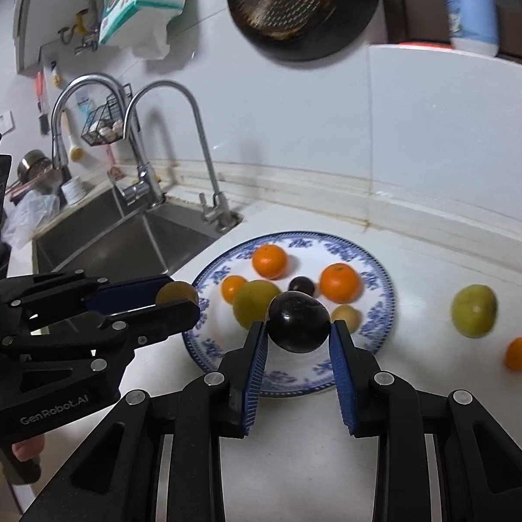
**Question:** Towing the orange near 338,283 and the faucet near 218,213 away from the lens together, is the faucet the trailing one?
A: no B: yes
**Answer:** A

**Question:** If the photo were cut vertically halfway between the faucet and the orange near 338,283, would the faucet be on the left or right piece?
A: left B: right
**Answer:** A

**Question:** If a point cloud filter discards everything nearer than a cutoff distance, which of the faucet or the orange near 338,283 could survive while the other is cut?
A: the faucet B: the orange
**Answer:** A

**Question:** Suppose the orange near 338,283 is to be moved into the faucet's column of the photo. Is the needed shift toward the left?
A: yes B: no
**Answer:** A

